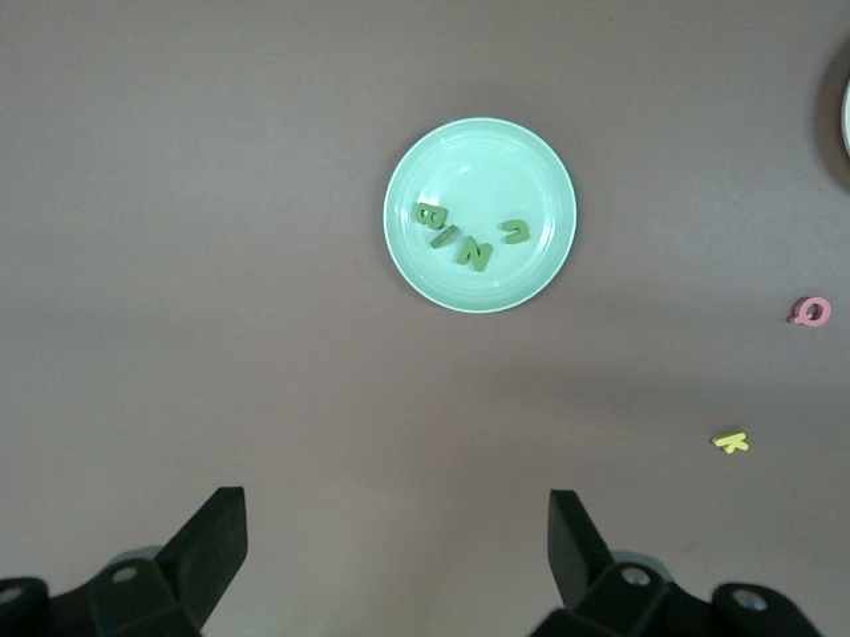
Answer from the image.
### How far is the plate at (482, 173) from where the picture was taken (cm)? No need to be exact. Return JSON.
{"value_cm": 54}

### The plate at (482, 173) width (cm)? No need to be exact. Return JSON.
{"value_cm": 20}

